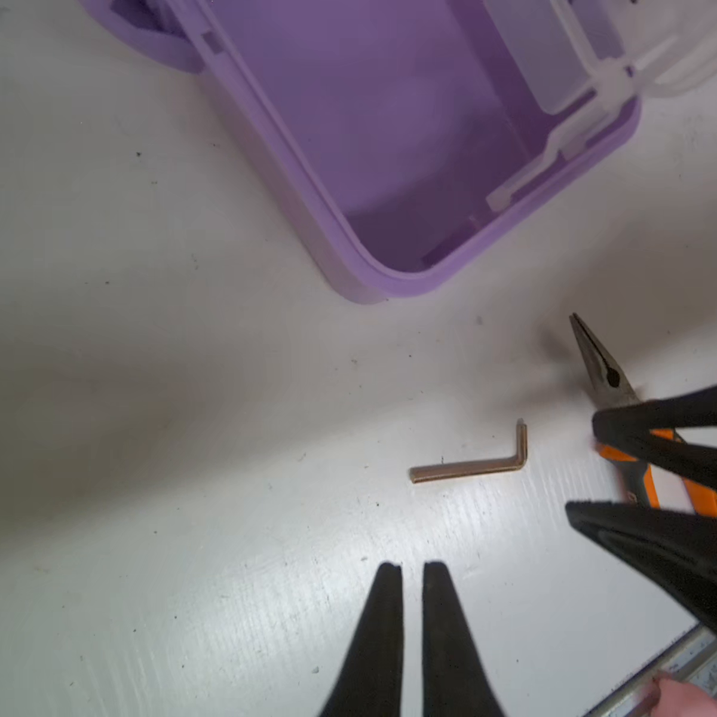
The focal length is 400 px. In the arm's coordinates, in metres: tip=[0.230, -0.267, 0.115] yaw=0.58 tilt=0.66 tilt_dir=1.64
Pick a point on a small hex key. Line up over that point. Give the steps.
Small hex key: pixel (461, 469)
Spot straight below the gripper: (331, 494)
Gap right in the picture ~ 0.068 m
Gap up in the picture ~ 0.007 m
Picture right, in the arm's axes = (cos(yaw), sin(yaw)) = (cos(0.58), sin(0.58)) = (0.836, 0.548)
Picture up, in the arm's axes = (-sin(yaw), cos(yaw)) = (-0.548, 0.836)
Move = gap right * picture right + gap up * picture up = 0.068 * (0.836, 0.548) + 0.007 * (-0.548, 0.836) = (0.053, 0.043) m
Target = tip + move = (0.230, -0.267) + (0.053, 0.043) = (0.283, -0.224) m
Length of the move = sqrt(0.053**2 + 0.043**2) = 0.068 m
Already lined up (within 0.02 m)? 0.068 >= 0.02, so no
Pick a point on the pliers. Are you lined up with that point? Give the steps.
Pliers: pixel (613, 392)
Spot straight below the gripper: (331, 494)
Gap right in the picture ~ 0.154 m
Gap up in the picture ~ 0.045 m
Picture right, in the arm's axes = (cos(yaw), sin(yaw)) = (cos(0.58), sin(0.58)) = (0.836, 0.548)
Picture up, in the arm's axes = (-sin(yaw), cos(yaw)) = (-0.548, 0.836)
Move = gap right * picture right + gap up * picture up = 0.154 * (0.836, 0.548) + 0.045 * (-0.548, 0.836) = (0.104, 0.122) m
Target = tip + move = (0.230, -0.267) + (0.104, 0.122) = (0.334, -0.145) m
Length of the move = sqrt(0.104**2 + 0.122**2) = 0.160 m
Lined up (within 0.02 m)? 0.160 >= 0.02, so no
